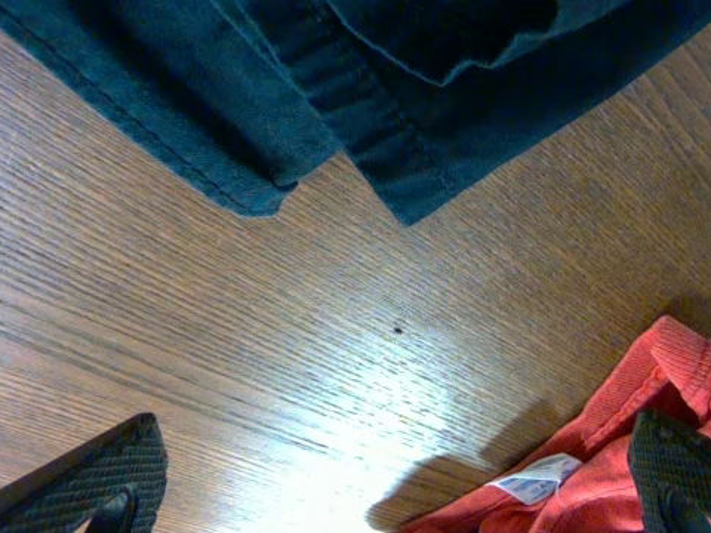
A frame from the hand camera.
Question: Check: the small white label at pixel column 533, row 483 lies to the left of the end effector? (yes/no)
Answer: no

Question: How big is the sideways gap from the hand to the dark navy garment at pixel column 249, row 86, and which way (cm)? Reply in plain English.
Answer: For the fingers to line up with the dark navy garment at pixel column 249, row 86, the hand should shift 3 cm to the left.

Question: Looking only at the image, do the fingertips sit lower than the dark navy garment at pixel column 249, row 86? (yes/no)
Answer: Yes.

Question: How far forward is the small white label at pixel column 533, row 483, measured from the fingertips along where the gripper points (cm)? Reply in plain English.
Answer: The remaining forward travel before the fingers are even with the small white label at pixel column 533, row 483 is 7 cm.

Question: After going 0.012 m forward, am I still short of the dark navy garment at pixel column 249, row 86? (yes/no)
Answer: yes

